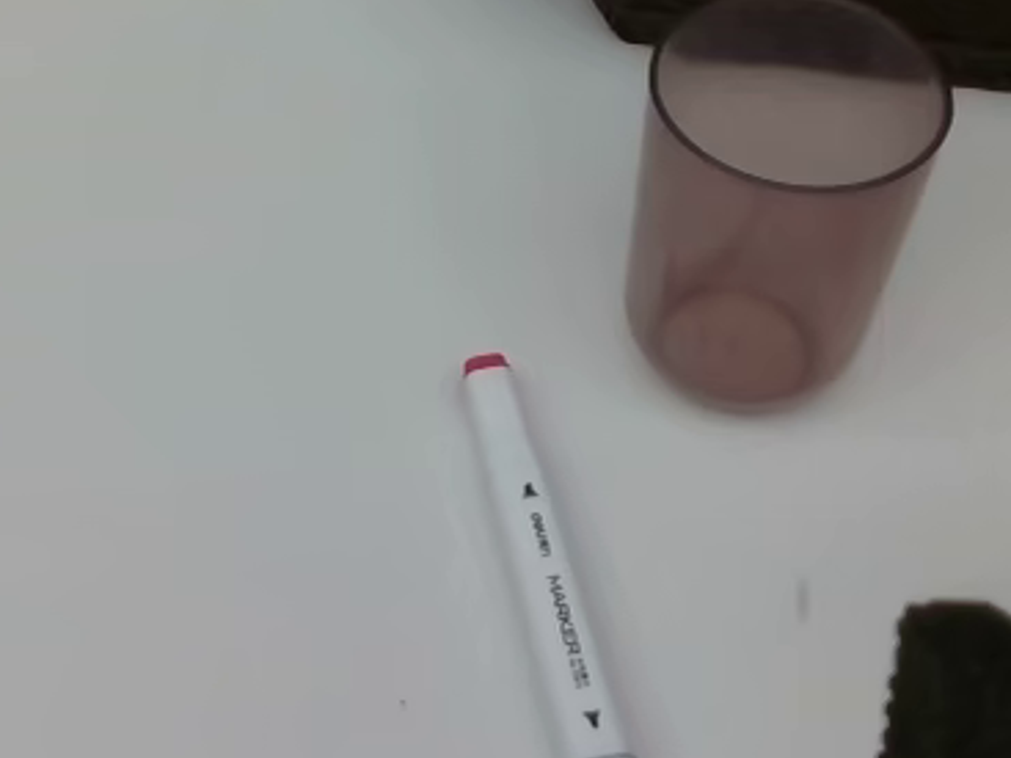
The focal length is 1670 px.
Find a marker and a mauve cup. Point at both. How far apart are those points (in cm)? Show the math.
Marker: pixel (563, 621), depth ≈ 35.9 cm
Mauve cup: pixel (786, 202), depth ≈ 34.3 cm
Offset in the image plane ≈ 9.9 cm
Depth offset = 35.9 − 34.3 = 1.6 cm
Straight-line distance = √(offset in the image plane² + depth offset²) = √(9.9² + 1.6²) = 10.0 cm
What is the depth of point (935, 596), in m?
0.37
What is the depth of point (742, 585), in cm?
37.6
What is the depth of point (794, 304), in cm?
36.9
